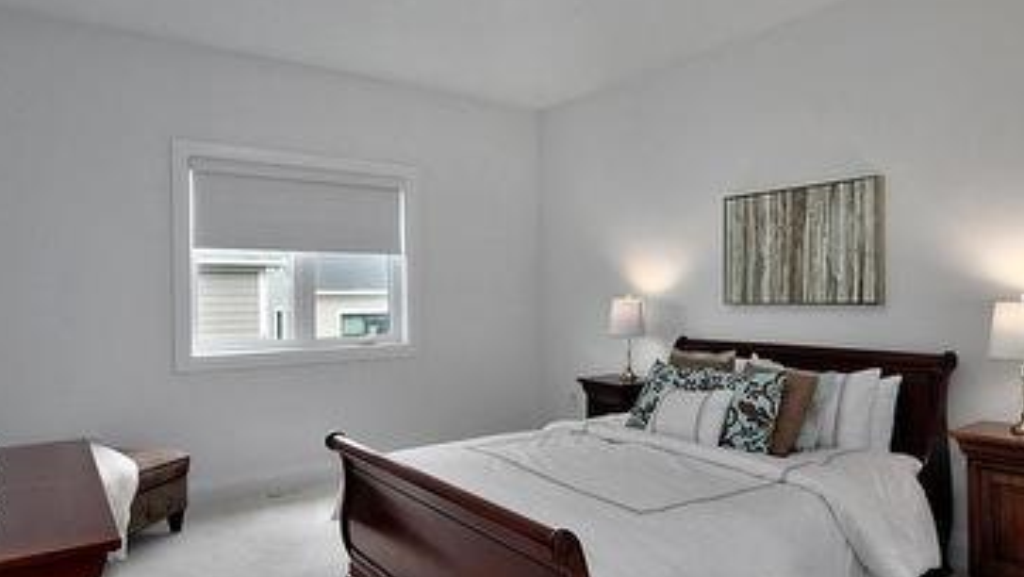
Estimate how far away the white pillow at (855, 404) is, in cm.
339.8
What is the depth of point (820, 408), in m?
3.44
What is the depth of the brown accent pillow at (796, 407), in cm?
327.7
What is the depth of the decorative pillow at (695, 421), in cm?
346.1
